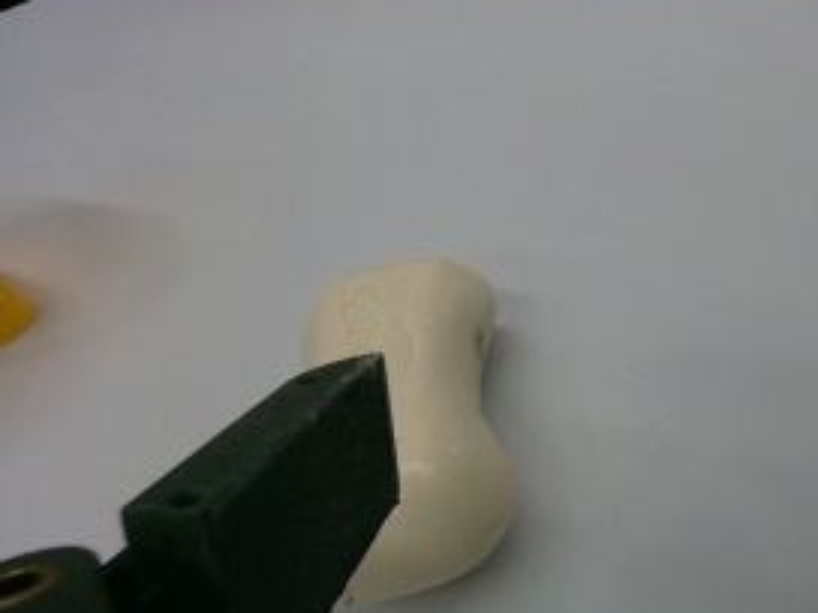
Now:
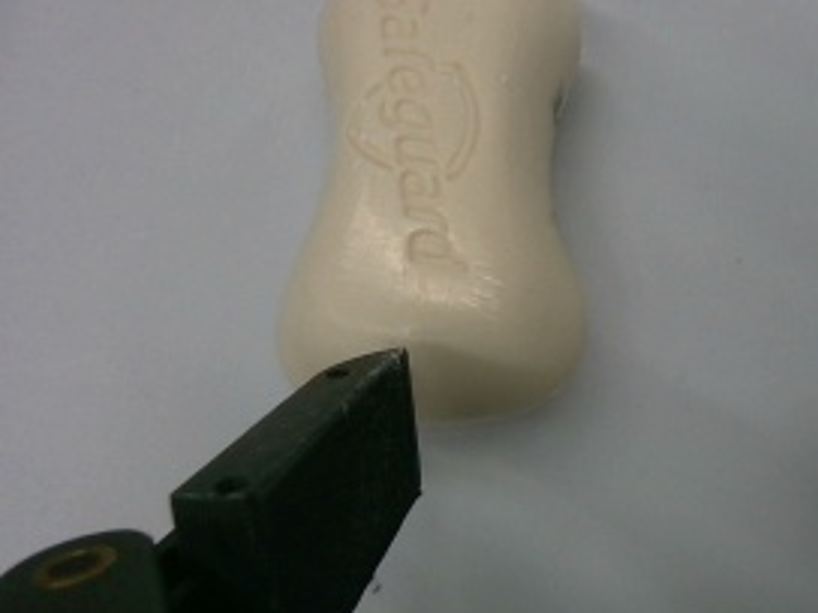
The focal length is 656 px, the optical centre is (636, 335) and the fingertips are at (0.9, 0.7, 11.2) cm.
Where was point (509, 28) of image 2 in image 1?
[434, 292]
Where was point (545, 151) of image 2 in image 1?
[472, 370]
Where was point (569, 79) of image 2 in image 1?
[489, 326]
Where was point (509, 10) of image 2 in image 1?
[433, 282]
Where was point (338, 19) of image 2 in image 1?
[311, 317]
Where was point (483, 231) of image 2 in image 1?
[418, 415]
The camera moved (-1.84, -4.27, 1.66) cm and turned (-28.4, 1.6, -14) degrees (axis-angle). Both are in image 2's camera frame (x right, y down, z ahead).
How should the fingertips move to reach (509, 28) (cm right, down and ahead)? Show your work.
Match in image 1: (434, 292)
Lens distortion: small
Corrected for the turn = (434, 292) rotated by (28.4, -1.6, 14) degrees = (436, -143)
Shift in y = -143 - 28 = -171 px
Pixels from centre = -143 - 335 = -478 px
Depth = (focal length × move down - pixels from centre × move ahead) / shift = (656 × (-4.27) - (-478) × 1.66) / (-171) = (-2801.12 - (-793.48)) / (-171) = -2007.64 / (-171) = 11.7 cm
Right of the camera = (x - centre x) × depth / focal length = (509 - 636) × 11.7 / 656 = -2.3 cm
Down from the camera = (y - centre y) × depth / focal length = (28 - 335) × 11.7 / 656 = -5.5 cm
Offset = (right, down, depth) - fingertips = (-2.3, -5.5, 11.7) - (0.9, 0.7, 11.2) = (-3.2, -6.2, 0.5) cm
If I closed now, would that point be between the fingertips? no
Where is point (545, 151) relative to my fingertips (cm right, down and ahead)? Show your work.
Match in image 1: (472, 370)
Lens distortion: small
Corrected for the turn = (472, 370) rotated by (28.4, -1.6, 14) degrees = (471, -25)
Shift in y = -25 - 151 = -176 px
Pixels from centre = -25 - 335 = -360 px
Depth = (focal length × move down - pixels from centre × move ahead) / shift = (656 × (-4.27) - (-360) × 1.66) / (-176) = (-2801.12 - (-597.6)) / (-176) = -2203.52 / (-176) = 12.5 cm
Right of the camera = (x - centre x) × depth / focal length = (545 - 636) × 12.5 / 656 = -1.7 cm
Down from the camera = (y - centre y) × depth / focal length = (151 - 335) × 12.5 / 656 = -3.5 cm
Offset = (right, down, depth) - fingertips = (-1.7, -3.5, 12.5) - (0.9, 0.7, 11.2) = (-2.6, -4.2, 1.3) cm
If I closed now, would that point be between the fingertips? no
